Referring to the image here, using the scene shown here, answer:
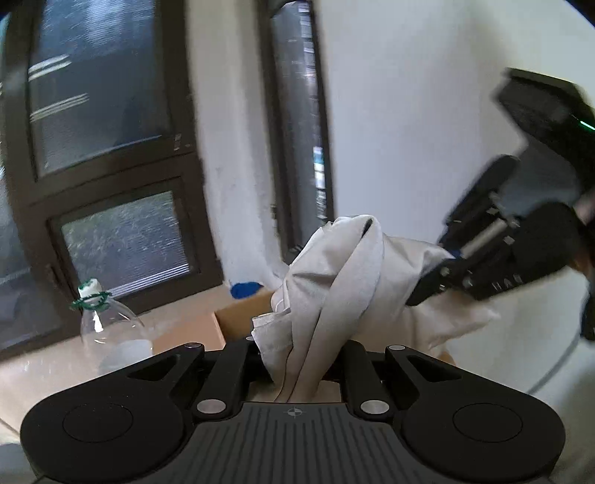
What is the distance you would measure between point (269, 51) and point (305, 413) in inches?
37.82

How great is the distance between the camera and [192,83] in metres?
0.84

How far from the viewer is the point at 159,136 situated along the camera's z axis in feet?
2.81

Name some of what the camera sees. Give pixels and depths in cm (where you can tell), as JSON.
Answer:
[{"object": "light grey garment", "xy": [335, 283]}, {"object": "clear plastic bottle", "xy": [108, 328]}, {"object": "white wall", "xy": [409, 111], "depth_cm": 35.2}]

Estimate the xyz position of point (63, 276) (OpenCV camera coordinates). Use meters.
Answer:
(-0.948, 0.092, 0.827)

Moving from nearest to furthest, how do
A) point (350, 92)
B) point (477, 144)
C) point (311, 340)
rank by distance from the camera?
point (311, 340) → point (477, 144) → point (350, 92)

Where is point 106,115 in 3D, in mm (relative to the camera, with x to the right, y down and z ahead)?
(-689, -503, 736)

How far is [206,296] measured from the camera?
108.5cm

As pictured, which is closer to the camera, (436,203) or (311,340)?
(311,340)

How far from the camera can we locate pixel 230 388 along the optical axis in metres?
0.07

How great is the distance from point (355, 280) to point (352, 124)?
0.46 metres

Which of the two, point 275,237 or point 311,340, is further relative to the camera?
point 275,237

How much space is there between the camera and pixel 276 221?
0.98 m

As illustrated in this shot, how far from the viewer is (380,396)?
0.212 feet

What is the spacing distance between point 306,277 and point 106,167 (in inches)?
40.40

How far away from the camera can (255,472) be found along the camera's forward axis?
0.04 metres

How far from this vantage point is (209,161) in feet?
3.11

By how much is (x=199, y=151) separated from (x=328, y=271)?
1.00 m
